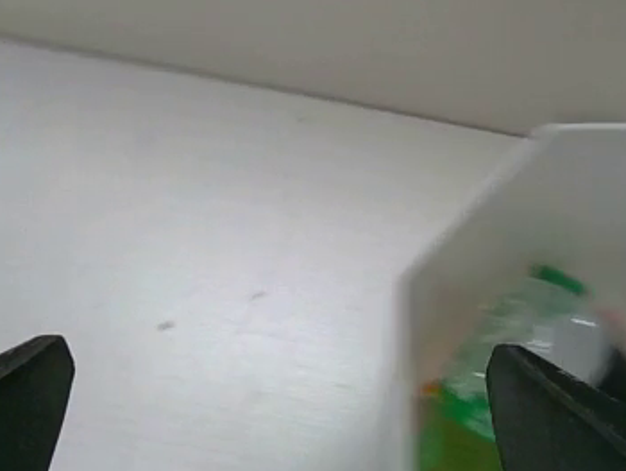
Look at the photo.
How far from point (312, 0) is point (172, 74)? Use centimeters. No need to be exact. 17 centimeters
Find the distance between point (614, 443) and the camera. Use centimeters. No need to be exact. 9 centimeters
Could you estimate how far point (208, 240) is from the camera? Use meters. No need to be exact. 0.56 meters
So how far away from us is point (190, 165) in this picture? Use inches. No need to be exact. 23 inches
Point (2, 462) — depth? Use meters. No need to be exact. 0.11 meters
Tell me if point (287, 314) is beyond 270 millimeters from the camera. Yes
